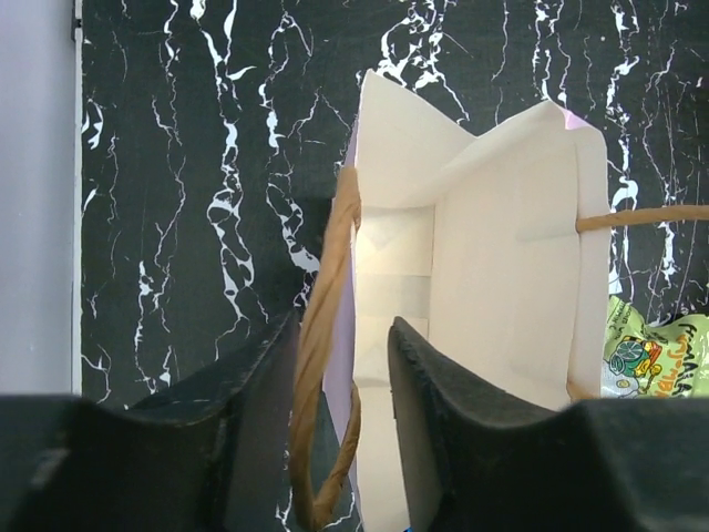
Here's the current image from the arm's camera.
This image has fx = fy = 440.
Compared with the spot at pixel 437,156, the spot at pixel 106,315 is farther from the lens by 15.6 centimeters.
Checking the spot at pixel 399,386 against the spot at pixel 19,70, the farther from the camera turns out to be the spot at pixel 19,70.
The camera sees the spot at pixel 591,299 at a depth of 14.7 centimeters.
